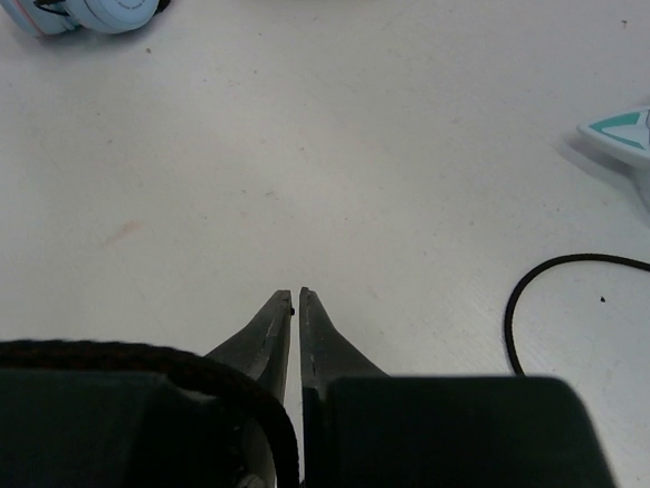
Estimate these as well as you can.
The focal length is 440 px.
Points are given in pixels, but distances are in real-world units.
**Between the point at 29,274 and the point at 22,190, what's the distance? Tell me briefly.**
It comes to 0.076 meters.

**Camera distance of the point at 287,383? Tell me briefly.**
Somewhere near 0.073 meters.

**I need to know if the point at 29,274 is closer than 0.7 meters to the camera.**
Yep

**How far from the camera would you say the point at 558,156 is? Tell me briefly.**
Somewhere near 0.313 meters.

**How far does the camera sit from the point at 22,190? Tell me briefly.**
It's about 0.327 meters away.

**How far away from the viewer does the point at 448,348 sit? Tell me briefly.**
Around 0.255 meters.

